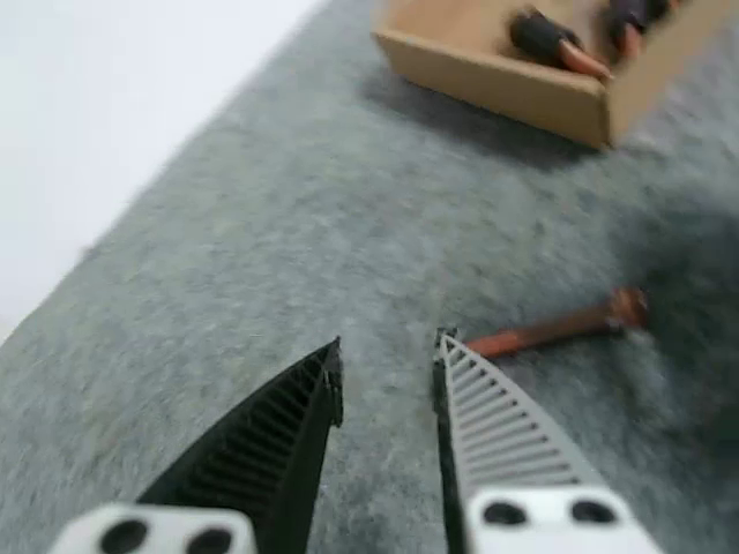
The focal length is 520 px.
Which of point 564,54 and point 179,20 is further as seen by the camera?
point 179,20

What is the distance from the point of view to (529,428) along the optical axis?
0.10 meters

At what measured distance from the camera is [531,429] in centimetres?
9.5

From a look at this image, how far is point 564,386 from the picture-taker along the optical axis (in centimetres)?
19.5

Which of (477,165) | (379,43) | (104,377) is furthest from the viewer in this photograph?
(104,377)

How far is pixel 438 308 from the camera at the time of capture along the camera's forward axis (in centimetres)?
23.7

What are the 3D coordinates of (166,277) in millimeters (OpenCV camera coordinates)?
(-137, 1, 354)

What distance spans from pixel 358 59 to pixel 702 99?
220mm

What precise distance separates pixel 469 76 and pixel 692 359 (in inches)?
6.41

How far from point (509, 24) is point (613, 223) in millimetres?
135

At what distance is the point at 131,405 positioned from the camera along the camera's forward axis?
312 millimetres

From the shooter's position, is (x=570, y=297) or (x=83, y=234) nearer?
(x=570, y=297)

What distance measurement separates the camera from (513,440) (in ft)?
0.30

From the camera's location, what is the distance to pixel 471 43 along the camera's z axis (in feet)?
1.02

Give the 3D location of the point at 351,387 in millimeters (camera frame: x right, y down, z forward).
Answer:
(-8, 51, 241)

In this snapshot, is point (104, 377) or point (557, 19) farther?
point (104, 377)

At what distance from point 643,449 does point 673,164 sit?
0.12 metres

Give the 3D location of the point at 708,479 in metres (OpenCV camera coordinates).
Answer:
(0.106, 0.063, 0.162)

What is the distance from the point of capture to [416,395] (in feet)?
0.73

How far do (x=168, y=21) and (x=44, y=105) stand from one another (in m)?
0.10

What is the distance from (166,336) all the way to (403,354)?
6.59 inches

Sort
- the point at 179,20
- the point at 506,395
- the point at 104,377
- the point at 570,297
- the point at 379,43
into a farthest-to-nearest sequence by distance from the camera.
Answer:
1. the point at 179,20
2. the point at 104,377
3. the point at 379,43
4. the point at 570,297
5. the point at 506,395

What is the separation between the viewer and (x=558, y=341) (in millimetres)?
203
